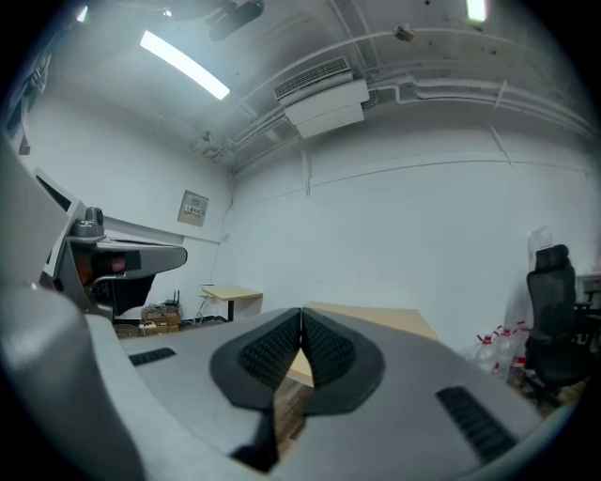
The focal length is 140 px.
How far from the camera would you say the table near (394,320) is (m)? 0.701 m
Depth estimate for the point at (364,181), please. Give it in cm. 122.7 cm
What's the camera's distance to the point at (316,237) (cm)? 135.9 cm
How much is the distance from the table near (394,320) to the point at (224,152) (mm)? 2785 mm
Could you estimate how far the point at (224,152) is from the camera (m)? 1.829 m
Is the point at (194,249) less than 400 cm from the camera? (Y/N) Y
